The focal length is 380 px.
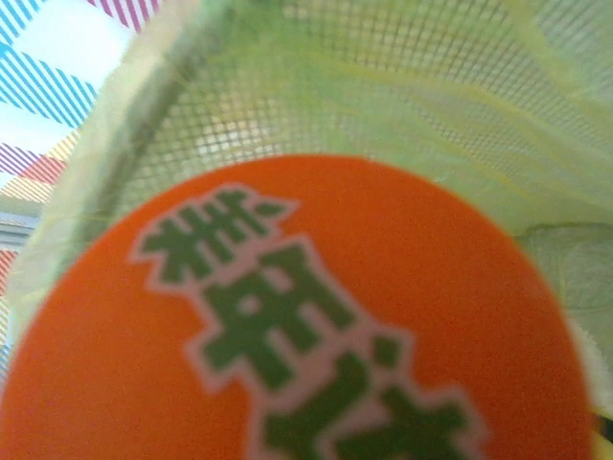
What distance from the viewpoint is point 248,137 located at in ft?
0.373

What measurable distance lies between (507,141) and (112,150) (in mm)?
144

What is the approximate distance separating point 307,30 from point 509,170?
5.20 inches

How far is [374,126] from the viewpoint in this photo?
130 mm

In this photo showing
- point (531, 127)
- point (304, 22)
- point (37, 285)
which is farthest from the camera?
point (531, 127)

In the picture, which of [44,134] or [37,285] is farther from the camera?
[44,134]

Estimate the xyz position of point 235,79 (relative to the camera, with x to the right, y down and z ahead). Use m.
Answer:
(-0.017, -0.039, 0.096)

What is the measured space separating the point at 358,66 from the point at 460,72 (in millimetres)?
32

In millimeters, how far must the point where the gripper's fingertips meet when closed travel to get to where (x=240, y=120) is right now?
71

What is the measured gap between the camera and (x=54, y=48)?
0.307 m

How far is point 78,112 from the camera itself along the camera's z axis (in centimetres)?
39.2

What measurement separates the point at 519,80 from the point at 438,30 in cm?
3.7

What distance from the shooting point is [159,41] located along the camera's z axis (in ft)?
0.288

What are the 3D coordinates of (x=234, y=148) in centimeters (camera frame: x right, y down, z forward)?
(-2.1, -2.5, 11.4)

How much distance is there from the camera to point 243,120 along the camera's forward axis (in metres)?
0.107

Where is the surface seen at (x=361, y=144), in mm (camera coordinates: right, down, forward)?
(22, -32, 138)

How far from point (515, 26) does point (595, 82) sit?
0.037 m

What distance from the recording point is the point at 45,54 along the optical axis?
31.2 centimetres

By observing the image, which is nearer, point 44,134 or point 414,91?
point 414,91

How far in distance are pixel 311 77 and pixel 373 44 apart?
1.8cm

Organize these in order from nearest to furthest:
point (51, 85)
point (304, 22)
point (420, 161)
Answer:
point (304, 22), point (420, 161), point (51, 85)

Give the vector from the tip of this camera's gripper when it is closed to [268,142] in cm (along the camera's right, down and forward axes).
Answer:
(-1.2, -6.3, 2.6)

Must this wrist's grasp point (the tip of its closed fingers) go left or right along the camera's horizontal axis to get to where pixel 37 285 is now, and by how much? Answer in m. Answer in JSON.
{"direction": "left", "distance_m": 0.078}

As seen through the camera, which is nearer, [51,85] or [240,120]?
[240,120]

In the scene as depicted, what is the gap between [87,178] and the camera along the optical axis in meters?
0.101

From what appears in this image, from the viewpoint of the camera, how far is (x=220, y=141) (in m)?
0.110
